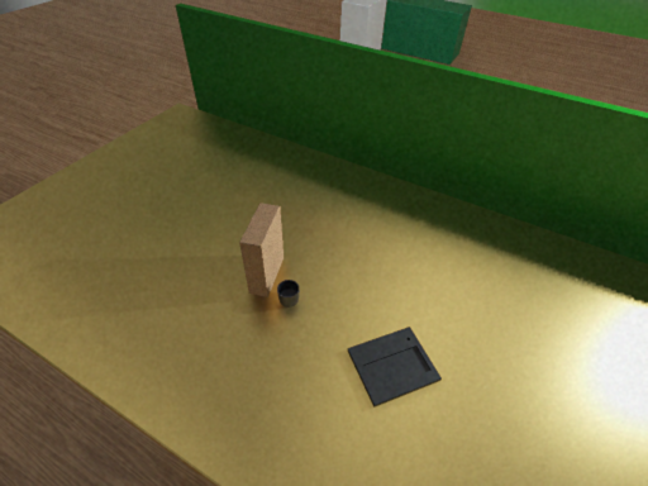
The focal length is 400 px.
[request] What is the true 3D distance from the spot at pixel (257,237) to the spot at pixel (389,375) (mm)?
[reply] 281 millimetres
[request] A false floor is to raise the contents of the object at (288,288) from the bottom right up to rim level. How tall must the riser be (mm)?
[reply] 23 millimetres
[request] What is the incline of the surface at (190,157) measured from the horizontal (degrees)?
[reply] 0 degrees
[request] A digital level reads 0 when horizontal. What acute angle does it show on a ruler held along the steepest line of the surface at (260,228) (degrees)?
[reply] 1 degree
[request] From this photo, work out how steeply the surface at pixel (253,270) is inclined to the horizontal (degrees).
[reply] 90 degrees
